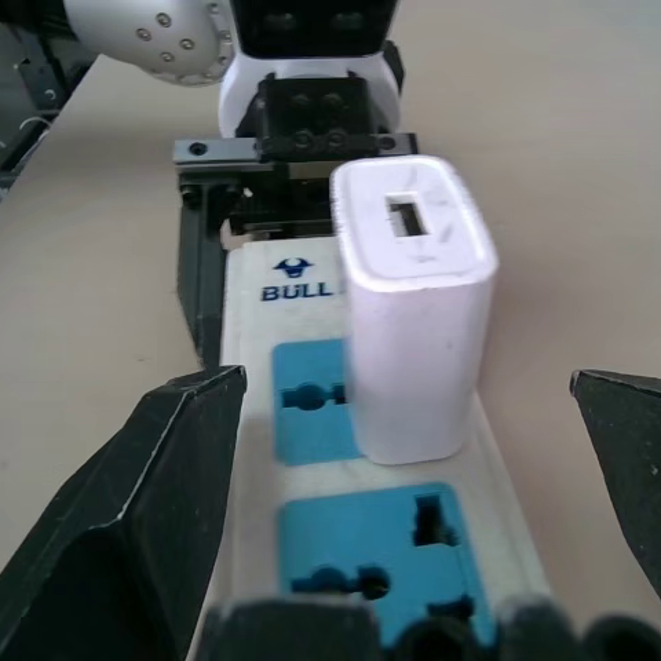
Give your best guess for how wide the charger @ 415,310 is. I need it in cm. Return JSON.
Answer: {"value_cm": 2.5}
how far is the strip @ 387,552 from the charger @ 415,310 in real life
I need it in cm. Return JSON.
Answer: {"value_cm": 4.5}
how long is the charger @ 415,310
I need it in cm. Return JSON.
Answer: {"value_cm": 6.5}
From where this photo was taken, how far away is the strip @ 387,552, in cm? Return JSON.
Answer: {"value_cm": 10.0}
